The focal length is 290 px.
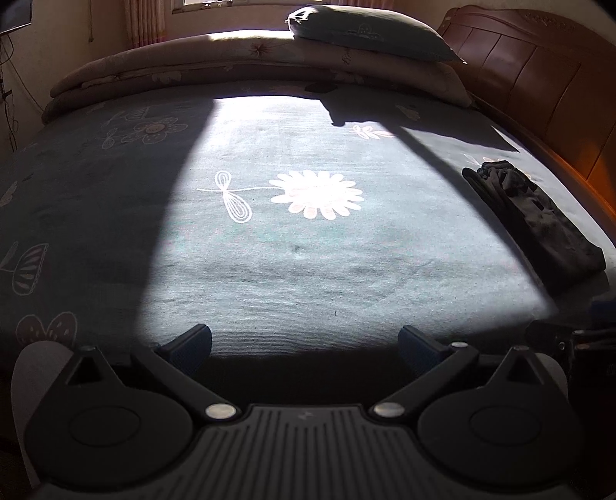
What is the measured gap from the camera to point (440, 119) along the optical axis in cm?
81.8

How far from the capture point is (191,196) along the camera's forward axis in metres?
0.412

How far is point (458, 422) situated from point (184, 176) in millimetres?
499

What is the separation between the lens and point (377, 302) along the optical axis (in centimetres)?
32.0

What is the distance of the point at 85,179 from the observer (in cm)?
44.4

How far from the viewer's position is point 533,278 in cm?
36.5

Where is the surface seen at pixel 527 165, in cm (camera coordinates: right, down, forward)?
(72.2, -30.4, 69.3)

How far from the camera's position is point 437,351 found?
93 mm

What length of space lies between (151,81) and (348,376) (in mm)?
1206

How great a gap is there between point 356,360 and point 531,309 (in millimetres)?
290

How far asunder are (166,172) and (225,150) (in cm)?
12.4

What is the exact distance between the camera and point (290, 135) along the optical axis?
588 mm

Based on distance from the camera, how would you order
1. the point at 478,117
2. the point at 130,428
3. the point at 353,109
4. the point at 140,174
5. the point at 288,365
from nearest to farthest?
the point at 130,428, the point at 288,365, the point at 140,174, the point at 353,109, the point at 478,117

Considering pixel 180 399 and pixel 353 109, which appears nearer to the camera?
pixel 180 399

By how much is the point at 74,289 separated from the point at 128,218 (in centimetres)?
14.0

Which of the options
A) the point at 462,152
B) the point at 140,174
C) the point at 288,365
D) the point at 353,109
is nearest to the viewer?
the point at 288,365

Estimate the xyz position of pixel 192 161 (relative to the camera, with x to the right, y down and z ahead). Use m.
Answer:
(-0.214, -0.182, 0.486)

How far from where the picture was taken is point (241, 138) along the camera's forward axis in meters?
0.559

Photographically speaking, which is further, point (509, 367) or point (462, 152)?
point (462, 152)

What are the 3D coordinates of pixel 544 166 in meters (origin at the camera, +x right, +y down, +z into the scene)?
(0.864, -0.333, 0.728)

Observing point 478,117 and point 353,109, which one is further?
point 478,117

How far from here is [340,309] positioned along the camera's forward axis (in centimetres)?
30.8

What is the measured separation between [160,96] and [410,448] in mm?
1112
